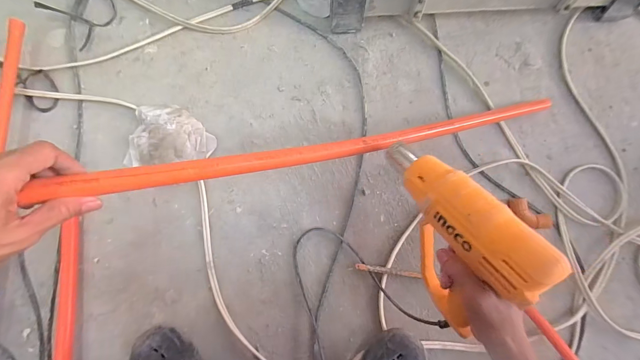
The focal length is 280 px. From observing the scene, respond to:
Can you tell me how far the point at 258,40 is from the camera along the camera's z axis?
2.073ft

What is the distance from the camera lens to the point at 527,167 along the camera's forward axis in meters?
0.60

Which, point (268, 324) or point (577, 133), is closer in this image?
point (268, 324)

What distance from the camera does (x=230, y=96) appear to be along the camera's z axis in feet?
2.01

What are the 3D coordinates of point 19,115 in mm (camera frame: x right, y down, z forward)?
(-637, -137, 580)

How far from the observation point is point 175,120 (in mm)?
579

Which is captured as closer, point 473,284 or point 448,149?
point 473,284

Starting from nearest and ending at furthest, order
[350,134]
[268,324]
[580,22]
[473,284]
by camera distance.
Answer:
1. [473,284]
2. [268,324]
3. [350,134]
4. [580,22]

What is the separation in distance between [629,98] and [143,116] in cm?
109.9

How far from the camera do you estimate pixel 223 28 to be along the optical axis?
63.4cm

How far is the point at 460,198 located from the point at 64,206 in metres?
0.40

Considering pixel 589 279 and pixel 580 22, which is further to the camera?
pixel 580 22

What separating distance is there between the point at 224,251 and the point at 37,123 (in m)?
0.50

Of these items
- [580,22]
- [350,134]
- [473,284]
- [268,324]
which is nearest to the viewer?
[473,284]

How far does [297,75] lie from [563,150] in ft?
2.03

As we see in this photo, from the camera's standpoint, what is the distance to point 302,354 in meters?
0.52

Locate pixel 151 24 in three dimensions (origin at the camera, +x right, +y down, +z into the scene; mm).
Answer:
(-388, -358, 635)

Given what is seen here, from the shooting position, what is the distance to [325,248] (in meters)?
0.55

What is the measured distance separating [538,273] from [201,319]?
535mm

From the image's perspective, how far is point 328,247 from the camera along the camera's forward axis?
0.56 metres

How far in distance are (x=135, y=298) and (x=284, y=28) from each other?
65.3 centimetres

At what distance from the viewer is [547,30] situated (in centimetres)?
68.2

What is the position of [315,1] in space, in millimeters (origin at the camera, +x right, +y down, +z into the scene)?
(-11, -418, 651)
